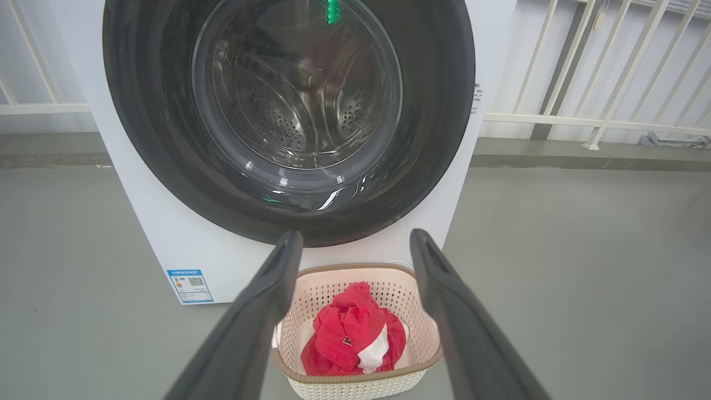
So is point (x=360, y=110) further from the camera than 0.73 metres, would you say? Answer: no
